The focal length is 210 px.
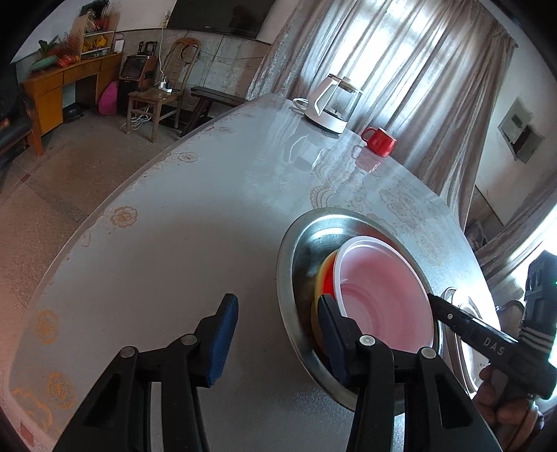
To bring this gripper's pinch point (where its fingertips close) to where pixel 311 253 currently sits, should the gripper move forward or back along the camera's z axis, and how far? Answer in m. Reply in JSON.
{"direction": "forward", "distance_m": 0.032}

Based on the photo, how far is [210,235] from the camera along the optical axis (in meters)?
0.18

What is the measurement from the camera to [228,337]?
0.08 metres

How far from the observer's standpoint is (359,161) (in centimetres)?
48.8

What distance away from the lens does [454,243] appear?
0.48 m

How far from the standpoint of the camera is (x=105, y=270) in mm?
120

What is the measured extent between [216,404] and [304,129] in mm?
547

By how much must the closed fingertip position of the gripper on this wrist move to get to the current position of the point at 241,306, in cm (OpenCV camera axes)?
(-2.6, 1.2, 2.3)

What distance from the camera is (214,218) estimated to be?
194 millimetres

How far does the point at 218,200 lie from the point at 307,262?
4.43 inches

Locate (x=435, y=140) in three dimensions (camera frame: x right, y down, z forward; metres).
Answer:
(1.326, -0.858, 1.257)

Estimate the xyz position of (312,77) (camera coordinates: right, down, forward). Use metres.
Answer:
(0.289, -1.325, 1.316)

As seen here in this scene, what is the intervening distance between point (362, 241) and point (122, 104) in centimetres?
254.3

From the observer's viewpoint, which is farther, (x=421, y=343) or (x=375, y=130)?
(x=375, y=130)

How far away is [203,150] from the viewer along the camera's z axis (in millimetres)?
257

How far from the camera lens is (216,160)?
0.25m

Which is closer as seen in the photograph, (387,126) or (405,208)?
(405,208)

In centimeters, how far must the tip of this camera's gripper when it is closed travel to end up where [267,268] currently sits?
5.5

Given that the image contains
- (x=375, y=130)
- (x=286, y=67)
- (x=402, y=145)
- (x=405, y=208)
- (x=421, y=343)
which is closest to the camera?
(x=421, y=343)

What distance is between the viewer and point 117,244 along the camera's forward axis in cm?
13.6

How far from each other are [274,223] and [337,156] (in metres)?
0.31

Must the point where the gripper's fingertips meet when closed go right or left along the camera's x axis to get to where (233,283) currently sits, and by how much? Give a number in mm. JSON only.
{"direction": "left", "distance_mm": 33}

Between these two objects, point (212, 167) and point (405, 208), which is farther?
point (405, 208)

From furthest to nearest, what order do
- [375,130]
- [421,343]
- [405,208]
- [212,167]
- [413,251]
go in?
[375,130] → [405,208] → [413,251] → [212,167] → [421,343]

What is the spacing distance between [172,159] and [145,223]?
0.11 m

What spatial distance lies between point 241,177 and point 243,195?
3.4cm

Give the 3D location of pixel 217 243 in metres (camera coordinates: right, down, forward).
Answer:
(-0.050, 0.000, 0.178)
